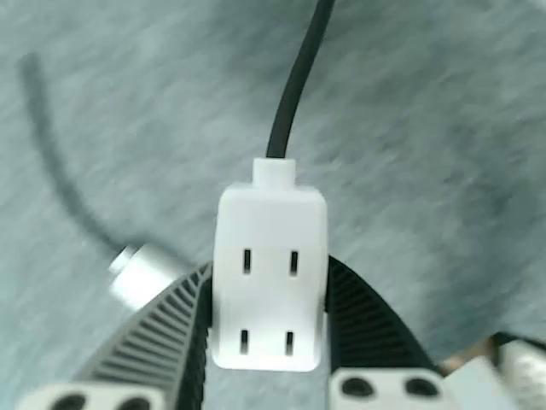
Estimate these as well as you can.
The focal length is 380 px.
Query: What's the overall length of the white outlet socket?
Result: 6.1cm.
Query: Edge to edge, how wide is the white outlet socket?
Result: 3.2cm.
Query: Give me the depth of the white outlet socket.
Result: 10.8cm.
